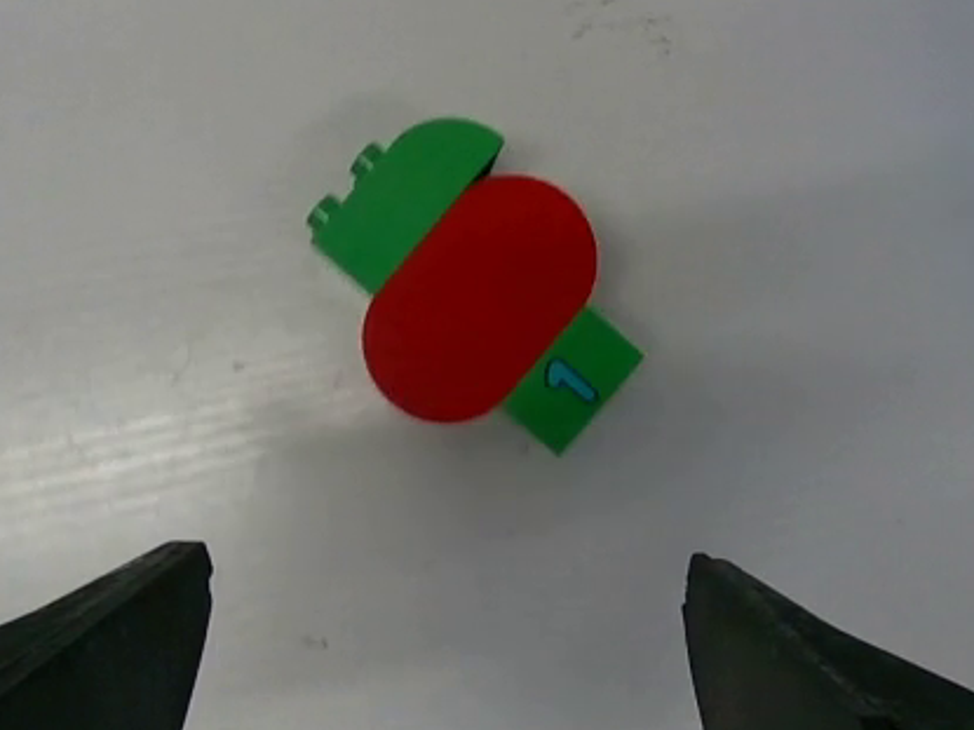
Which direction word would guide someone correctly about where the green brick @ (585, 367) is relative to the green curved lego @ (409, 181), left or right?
Right.

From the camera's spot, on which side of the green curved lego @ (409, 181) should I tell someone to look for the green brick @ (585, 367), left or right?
Right.

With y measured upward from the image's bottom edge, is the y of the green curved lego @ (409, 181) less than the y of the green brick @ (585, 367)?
No.

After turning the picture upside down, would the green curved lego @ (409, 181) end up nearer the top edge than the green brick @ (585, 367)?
No.

